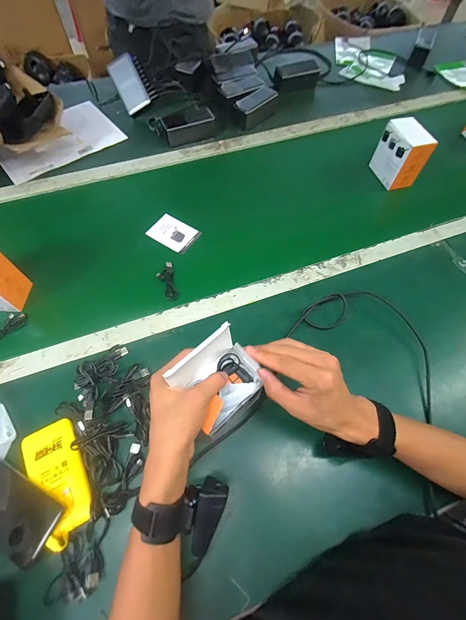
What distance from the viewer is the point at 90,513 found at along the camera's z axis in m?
0.389

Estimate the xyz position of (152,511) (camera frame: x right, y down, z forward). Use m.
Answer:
(-0.078, 0.196, 0.292)

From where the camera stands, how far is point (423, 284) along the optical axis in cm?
59.6

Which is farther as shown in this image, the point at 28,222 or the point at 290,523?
the point at 28,222

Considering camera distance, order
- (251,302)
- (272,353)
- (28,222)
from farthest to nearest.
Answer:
(28,222) > (251,302) > (272,353)

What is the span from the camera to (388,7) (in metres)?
1.896

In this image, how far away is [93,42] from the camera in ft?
5.971

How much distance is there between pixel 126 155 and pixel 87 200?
0.156m

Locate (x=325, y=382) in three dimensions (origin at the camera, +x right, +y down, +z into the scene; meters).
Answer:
(0.101, 0.079, 0.329)

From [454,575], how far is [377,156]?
79.7 centimetres

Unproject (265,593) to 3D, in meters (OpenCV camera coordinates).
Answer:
(0.039, 0.345, 0.366)

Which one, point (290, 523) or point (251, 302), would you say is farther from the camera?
point (251, 302)

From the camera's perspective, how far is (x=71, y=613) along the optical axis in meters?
0.350

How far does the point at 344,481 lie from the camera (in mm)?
432

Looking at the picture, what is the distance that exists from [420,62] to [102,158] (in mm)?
1102

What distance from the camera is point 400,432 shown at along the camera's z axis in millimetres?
369

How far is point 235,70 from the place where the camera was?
2.879 feet

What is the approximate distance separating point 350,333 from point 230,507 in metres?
0.340

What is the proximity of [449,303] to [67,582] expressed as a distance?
734 mm

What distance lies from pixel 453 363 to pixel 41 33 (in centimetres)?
268.4

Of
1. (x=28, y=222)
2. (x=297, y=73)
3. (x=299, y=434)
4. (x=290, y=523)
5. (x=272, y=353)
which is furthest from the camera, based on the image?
(x=297, y=73)

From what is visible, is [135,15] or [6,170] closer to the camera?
[6,170]

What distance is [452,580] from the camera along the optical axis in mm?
244
